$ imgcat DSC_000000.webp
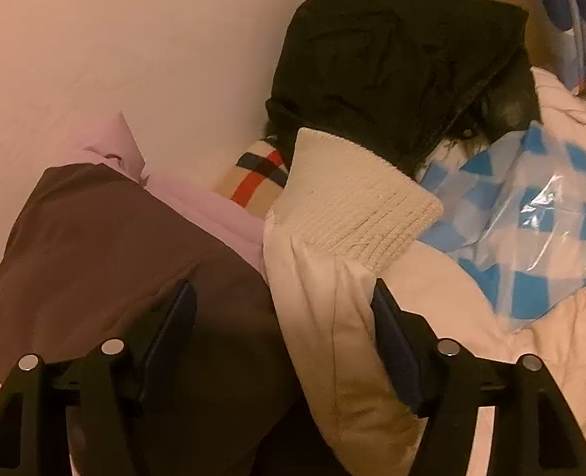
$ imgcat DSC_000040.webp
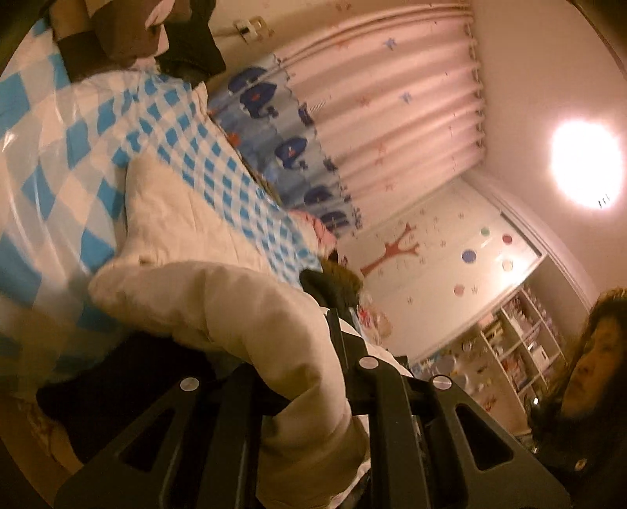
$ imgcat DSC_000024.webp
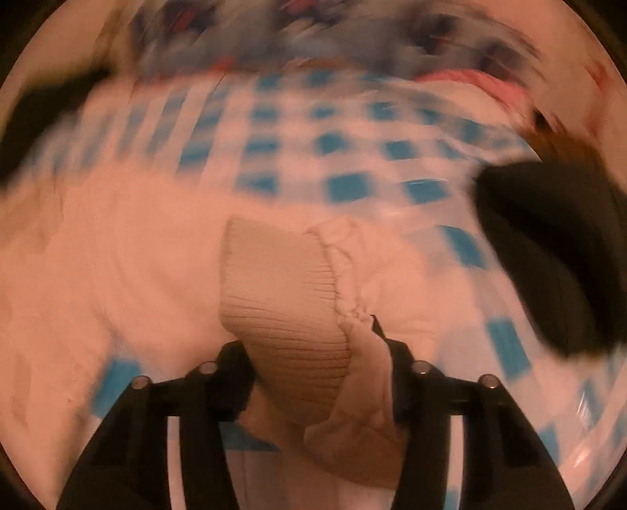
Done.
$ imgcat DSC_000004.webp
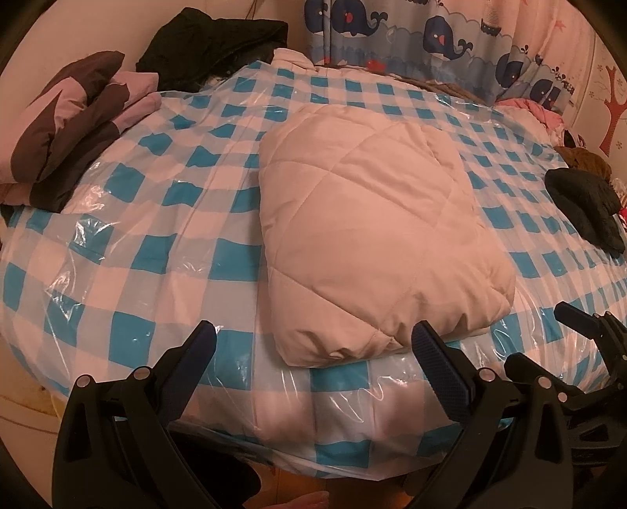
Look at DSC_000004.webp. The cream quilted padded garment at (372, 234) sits 6.6 inches from the camera.
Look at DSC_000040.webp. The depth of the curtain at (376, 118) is 56.8 inches.
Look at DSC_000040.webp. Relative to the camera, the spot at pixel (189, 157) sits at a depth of 27.9 inches.
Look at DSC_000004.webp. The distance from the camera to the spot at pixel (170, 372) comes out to 2.6 inches.
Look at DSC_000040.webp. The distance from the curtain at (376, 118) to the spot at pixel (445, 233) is 52.6 inches.
